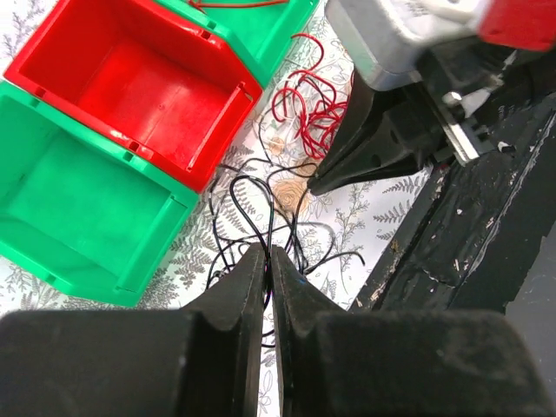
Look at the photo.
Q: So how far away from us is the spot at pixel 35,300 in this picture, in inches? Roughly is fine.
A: 13 inches.
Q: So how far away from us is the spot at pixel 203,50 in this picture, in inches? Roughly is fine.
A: 12 inches.
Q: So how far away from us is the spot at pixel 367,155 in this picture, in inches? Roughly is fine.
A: 8 inches.
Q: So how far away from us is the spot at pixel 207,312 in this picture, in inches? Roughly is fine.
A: 3 inches.
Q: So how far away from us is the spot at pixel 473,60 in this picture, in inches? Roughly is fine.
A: 5 inches.
